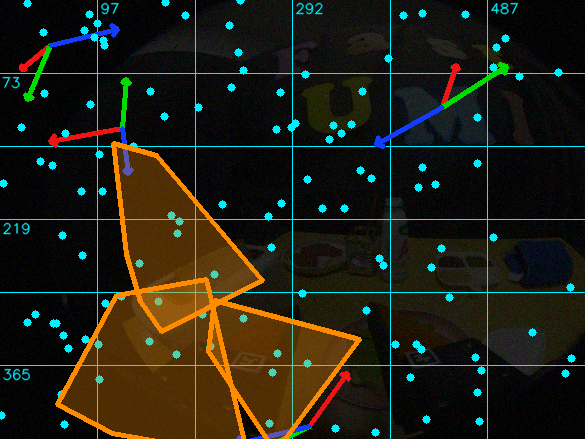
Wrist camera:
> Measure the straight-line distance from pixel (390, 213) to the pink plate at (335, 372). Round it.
~34cm
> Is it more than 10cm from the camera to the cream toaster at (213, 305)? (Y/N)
Y.
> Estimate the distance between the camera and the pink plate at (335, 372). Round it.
19cm from the camera.
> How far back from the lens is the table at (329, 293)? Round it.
It's roughly 41cm from the lens.
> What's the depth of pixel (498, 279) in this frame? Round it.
Depth: 23cm.
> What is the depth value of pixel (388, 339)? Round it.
Somewhere near 8cm.
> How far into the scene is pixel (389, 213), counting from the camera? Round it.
Estimated at 36cm.
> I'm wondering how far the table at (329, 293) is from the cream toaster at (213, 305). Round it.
Just about 30cm.
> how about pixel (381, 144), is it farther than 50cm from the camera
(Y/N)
Y.
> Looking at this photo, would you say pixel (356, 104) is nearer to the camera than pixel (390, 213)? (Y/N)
N.
